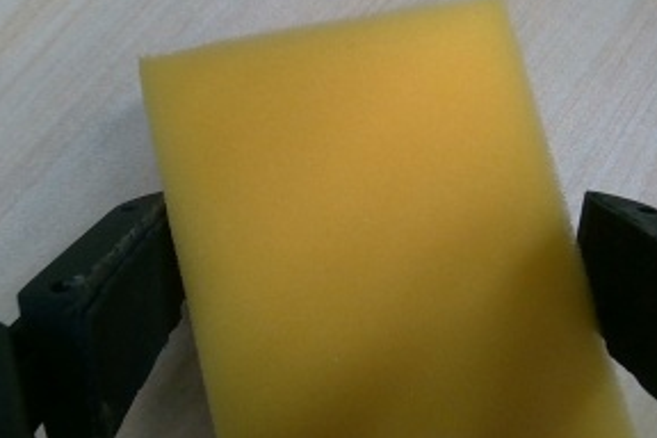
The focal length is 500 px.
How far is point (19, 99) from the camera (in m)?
0.109
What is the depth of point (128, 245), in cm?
7.4
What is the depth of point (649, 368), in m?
0.075
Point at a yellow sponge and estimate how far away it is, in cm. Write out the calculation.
Position in the image: (379, 263)
Endpoints: (187, 300), (565, 220)
Size in pixels = sqrt((565 - 187)^2 + (300 - 220)^2) = 386 px
Real size: about 6.2 cm
Distance = focal length * real size / size in pixels = 500 * 6.2 / 386 = 8.0 cm
